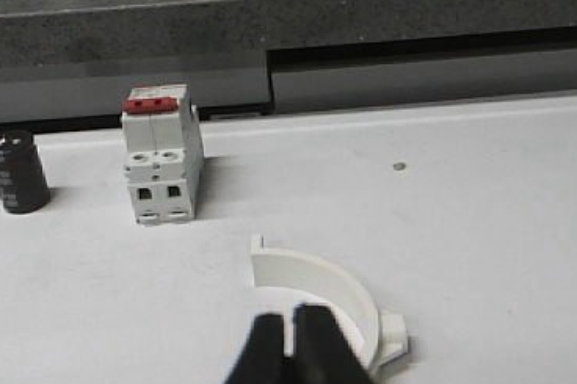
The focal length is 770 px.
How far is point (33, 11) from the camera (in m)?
0.538
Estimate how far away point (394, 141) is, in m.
0.534
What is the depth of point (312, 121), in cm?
57.1
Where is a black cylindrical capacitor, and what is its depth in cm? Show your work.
Pixel: (13, 154)
Opposite edges: (4, 132), (30, 211)
Apparent size = sqrt((30 - 4)^2 + (211 - 132)^2) = 83 px
Real size ≈ 5.2 cm
Distance from the camera = focal length * real size / apparent size = 770 * 5.2 / 83 = 48.2 cm
